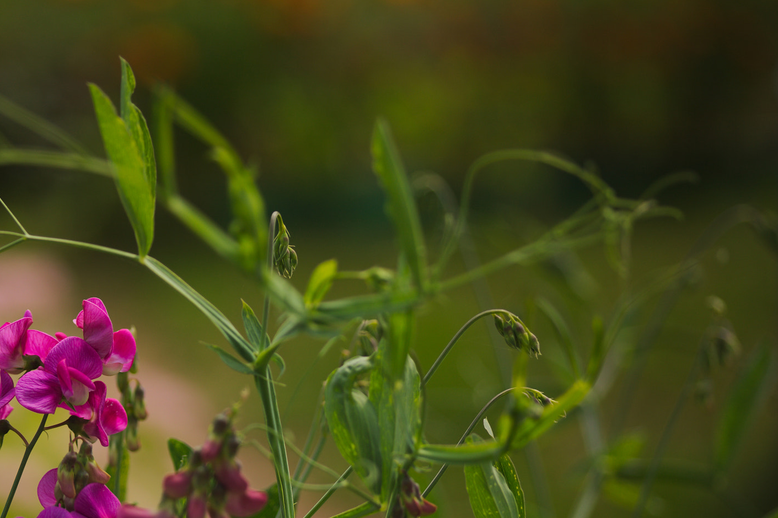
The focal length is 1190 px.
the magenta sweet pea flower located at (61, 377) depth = 33 centimetres
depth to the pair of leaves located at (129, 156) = 31 centimetres
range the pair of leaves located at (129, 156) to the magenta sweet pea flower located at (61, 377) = 7 centimetres
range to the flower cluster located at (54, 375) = 34 centimetres
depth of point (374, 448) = 31 centimetres
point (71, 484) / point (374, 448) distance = 9 centimetres
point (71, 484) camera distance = 33 centimetres
